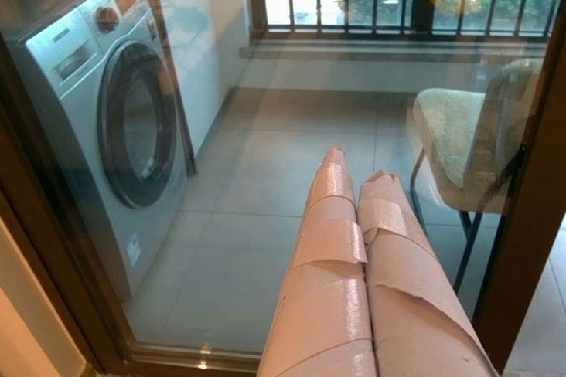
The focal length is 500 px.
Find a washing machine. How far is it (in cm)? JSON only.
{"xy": [89, 59], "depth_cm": 77.1}
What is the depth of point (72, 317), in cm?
115.3
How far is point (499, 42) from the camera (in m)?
0.649
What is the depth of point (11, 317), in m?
1.033
